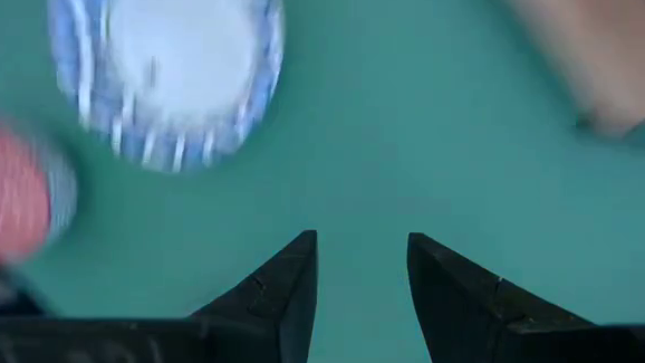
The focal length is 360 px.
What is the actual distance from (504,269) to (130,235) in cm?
36.3

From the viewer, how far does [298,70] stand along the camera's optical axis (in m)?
0.304

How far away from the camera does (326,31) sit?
29.2 cm

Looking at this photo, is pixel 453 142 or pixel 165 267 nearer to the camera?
pixel 453 142

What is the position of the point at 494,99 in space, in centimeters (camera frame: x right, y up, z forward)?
(13.7, 6.5, 28.4)

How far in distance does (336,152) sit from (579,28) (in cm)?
19.0

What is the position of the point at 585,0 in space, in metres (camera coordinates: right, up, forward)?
(0.162, 0.111, 0.218)

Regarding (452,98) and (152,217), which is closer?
(452,98)

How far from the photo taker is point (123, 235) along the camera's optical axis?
37.1cm

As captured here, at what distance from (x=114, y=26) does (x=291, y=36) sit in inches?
6.05

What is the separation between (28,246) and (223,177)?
18.1 cm

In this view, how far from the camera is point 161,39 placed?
30.9 cm

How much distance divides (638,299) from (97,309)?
532 mm

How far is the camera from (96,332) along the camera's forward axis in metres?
0.035

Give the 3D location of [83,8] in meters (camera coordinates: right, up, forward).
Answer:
(-0.200, 0.144, 0.302)

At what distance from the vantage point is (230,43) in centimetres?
29.9

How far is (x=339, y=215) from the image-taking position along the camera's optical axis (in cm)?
32.8

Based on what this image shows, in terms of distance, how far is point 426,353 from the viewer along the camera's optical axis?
34.7 cm

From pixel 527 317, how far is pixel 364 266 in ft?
0.935

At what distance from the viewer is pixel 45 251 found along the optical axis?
392mm

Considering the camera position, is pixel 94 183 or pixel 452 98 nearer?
pixel 452 98
